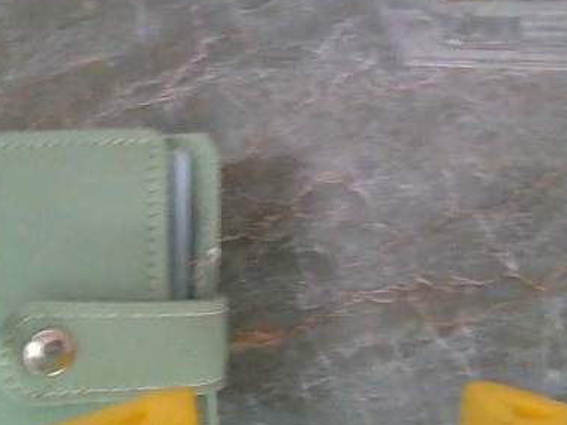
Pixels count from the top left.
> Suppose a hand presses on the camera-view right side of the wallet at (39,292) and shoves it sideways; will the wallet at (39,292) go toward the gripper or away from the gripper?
away from the gripper
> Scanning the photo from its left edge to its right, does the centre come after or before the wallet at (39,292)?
after
